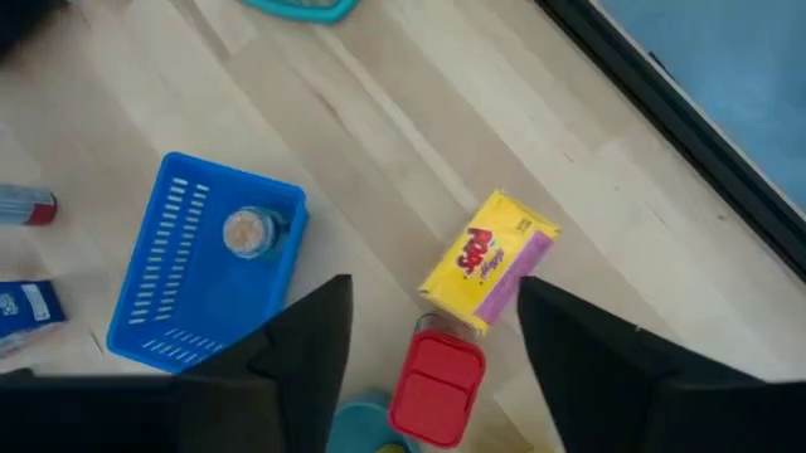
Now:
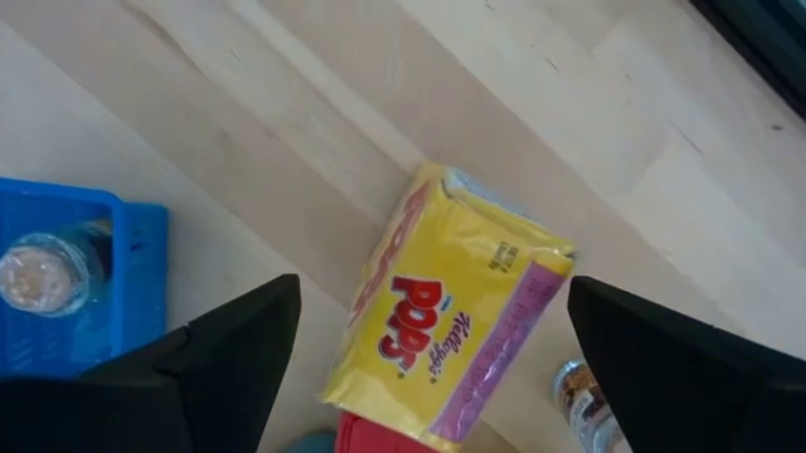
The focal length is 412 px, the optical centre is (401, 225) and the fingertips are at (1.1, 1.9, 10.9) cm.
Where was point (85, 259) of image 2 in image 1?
[271, 228]
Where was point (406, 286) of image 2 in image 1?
[474, 232]
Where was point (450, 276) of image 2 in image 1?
[497, 229]
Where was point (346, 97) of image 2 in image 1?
[436, 161]
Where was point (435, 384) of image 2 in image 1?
[481, 285]
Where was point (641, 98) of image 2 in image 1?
[626, 186]
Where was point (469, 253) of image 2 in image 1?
[507, 220]
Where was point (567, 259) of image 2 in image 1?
[555, 233]
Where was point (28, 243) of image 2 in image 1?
[248, 210]
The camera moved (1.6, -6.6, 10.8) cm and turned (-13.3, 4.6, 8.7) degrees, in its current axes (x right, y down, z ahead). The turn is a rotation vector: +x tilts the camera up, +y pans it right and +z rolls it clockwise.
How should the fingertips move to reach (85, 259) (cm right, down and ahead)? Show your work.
In image 1: (271, 228)
Lens distortion: small
Corrected for the turn = (271, 228) rotated by (13.3, -4.6, -8.7) degrees = (225, 153)
Disparity in x = 225 − 85 = 140 px
Pixels from centre = 225 − 401 = -176 px
Depth = (focal length × move right − pixels from centre × move ahead) / disparity = (412 × 1.6 − (-176) × 10.8) / 140 = (659.2 − (-1900.8)) / 140 = 2560 / 140 = 18.3 cm
Right of the camera ≈ -14.2 cm
Down from the camera ≈ 1.5 cm
From the fingertips = (right, down, depth) − fingertips = (-14.2, 1.5, 18.3) − (1.1, 1.9, 10.9) = (-15.3, -0.4, 7.4) cm
If I closed now, would that point be between the fingertips? no
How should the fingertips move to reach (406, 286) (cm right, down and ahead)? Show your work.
In image 1: (474, 232)
Lens distortion: small
Corrected for the turn = (474, 232) rotated by (13.3, -4.6, -8.7) degrees = (435, 127)
Disparity in y = 127 − 286 = -159 px
Pixels from centre = 127 − 225 = -98 px
Depth = (focal length × move down − pixels from centre × move ahead) / disparity = (412 × (-6.6) − (-98) × 10.8) / (-159) = (-2719.2 − (-1058.4)) / (-159) = -1660.8 / (-159) = 10.4 cm
Right of the camera = (x − centre x) × depth / focal length = (406 − 401) × 10.4 / 412 = 0.1 cm
Down from the camera = (y − centre y) × depth / focal length = (286 − 225) × 10.4 / 412 = 1.5 cm
From the fingertips = (right, down, depth) − fingertips = (0.1, 1.5, 10.4) − (1.1, 1.9, 10.9) = (-1.0, -0.4, -0.5) cm
If I closed now, would that point be between the fingertips? yes
